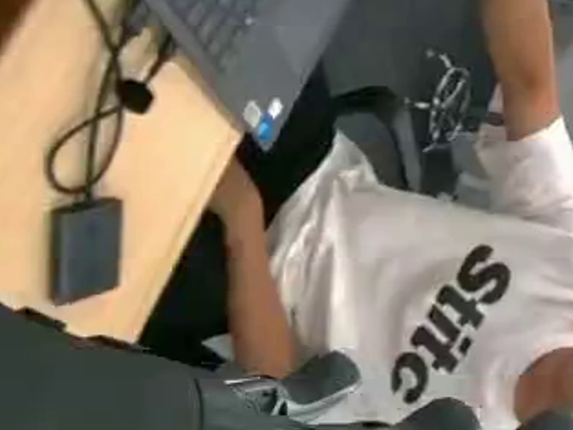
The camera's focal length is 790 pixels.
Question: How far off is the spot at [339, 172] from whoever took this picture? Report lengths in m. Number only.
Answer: 1.21

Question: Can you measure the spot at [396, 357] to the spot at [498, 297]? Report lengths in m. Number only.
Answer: 0.16

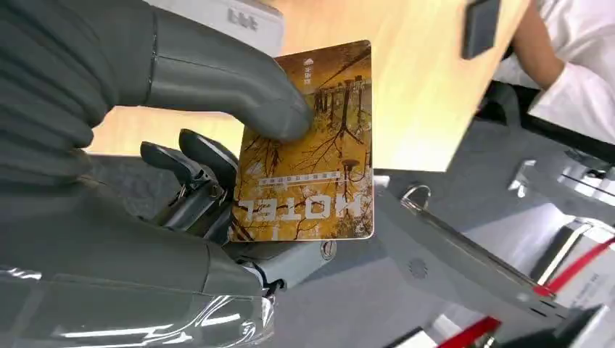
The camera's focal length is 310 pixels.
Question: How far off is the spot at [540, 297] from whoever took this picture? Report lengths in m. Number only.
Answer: 1.14

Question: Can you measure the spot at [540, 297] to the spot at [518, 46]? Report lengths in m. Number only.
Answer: 0.94

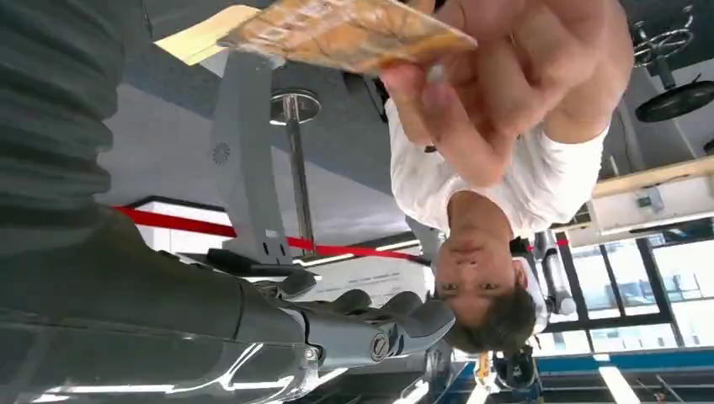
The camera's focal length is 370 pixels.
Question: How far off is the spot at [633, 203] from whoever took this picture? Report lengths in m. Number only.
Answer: 2.25

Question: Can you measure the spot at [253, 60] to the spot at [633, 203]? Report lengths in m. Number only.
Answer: 2.36

